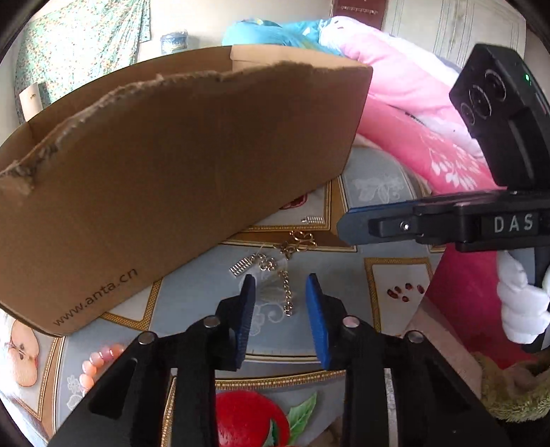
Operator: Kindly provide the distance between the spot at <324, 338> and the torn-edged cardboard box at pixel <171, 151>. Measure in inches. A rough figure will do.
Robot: 4in.
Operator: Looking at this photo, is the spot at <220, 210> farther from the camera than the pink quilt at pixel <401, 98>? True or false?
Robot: False.
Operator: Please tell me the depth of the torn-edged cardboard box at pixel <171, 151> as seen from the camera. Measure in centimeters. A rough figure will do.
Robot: 8cm.
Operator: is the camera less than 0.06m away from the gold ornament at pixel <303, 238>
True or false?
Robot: False.
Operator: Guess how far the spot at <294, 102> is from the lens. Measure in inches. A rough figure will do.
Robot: 4in.
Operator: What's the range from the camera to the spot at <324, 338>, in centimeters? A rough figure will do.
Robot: 7cm.
